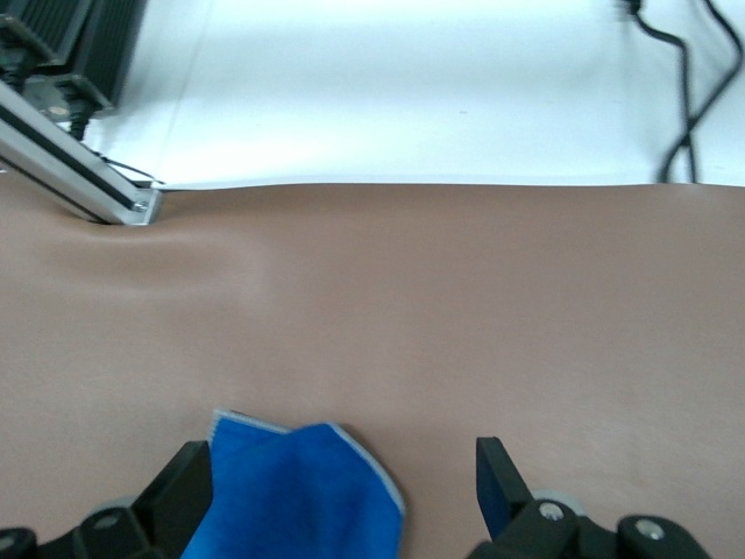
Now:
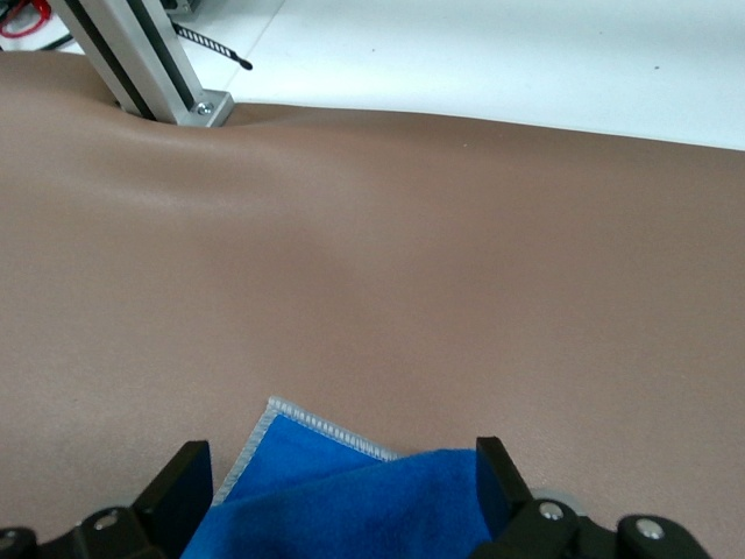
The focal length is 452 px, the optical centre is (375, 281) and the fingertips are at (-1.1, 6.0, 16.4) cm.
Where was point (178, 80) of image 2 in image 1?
[115, 193]
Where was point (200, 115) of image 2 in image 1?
[139, 212]
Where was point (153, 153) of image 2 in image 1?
[111, 250]
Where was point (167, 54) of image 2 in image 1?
[99, 179]
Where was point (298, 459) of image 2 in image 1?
[239, 442]
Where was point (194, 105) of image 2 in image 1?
[133, 205]
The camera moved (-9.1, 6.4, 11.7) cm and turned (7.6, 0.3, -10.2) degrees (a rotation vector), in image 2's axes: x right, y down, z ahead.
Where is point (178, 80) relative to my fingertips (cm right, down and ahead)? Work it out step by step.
Match in image 1: (115, 193)
Lens distortion: small
Without the rotation = (115, 193) rotated by (-7.6, -0.3, 10.2) degrees = (132, 210)
Parallax in y = 210 − 80 = 130 px
Pixels from centre = 210 − 281 = -71 px
Depth = (focal length × move down − pixels from centre × move ahead) / parallax = (452 × 6.4 − (-71) × 11.7) / 130 = (2892.8 − (-830.7)) / 130 = 3723.5 / 130 = 28.6 cm
Right of the camera ≈ -12.6 cm
Down from the camera ≈ -12.8 cm
Offset = (right, down, depth) − fingertips = (-12.6, -12.8, 28.6) − (-1.1, 6.0, 16.4) = (-11.5, -18.8, 12.2) cm
Would closing now pinch that exact spot? no
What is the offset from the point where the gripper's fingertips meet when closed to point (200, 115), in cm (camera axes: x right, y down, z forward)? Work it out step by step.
Match in image 1: (139, 212)
Lens distortion: small
Without the rotation = (139, 212) rotated by (-7.6, -0.3, 10.2) degrees = (151, 232)
Parallax in y = 232 − 115 = 117 px
Pixels from centre = 232 − 281 = -49 px
Depth = (focal length × move down − pixels from centre × move ahead) / parallax = (452 × 6.4 − (-49) × 11.7) / 117 = (2892.8 − (-573.3)) / 117 = 3466.1 / 117 = 29.6 cm
Right of the camera = (x − centre x) × depth / focal length = (200 − 375) × 29.6 / 452 = -11.5 cm
Down from the camera = (y − centre y) × depth / focal length = (115 − 281) × 29.6 / 452 = -10.9 cm
Offset = (right, down, depth) − fingertips = (-11.5, -10.9, 29.6) − (-1.1, 6.0, 16.4) = (-10.4, -16.9, 13.2) cm
Would closing now pinch that exact spot? no
